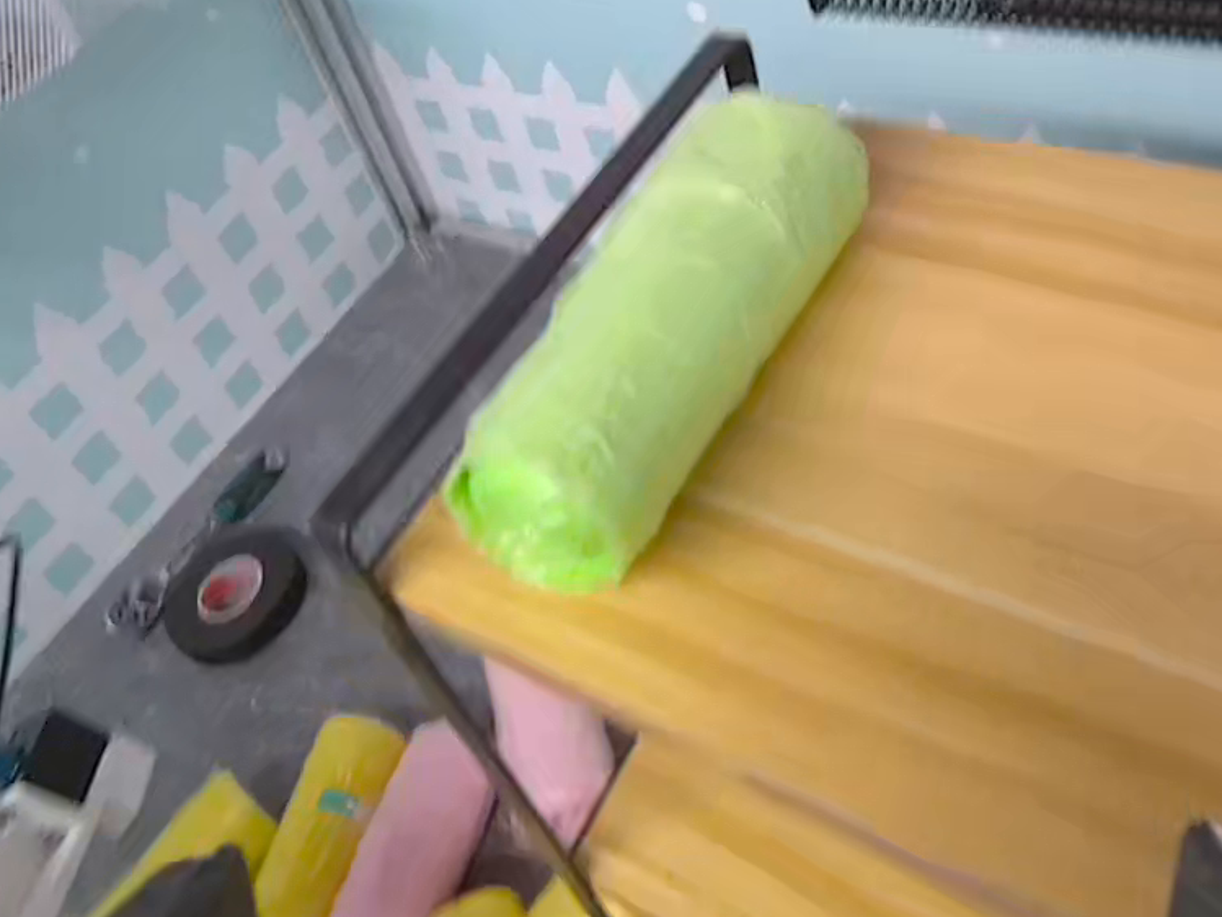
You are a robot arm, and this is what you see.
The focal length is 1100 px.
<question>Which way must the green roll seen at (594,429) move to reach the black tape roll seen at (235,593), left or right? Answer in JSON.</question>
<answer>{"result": "left"}</answer>
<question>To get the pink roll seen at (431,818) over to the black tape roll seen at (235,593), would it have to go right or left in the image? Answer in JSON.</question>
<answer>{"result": "left"}</answer>
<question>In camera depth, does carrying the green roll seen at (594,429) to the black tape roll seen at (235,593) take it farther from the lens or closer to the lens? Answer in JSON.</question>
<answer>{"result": "farther"}</answer>
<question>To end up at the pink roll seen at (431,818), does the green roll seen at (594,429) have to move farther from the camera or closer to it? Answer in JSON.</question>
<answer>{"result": "farther"}</answer>
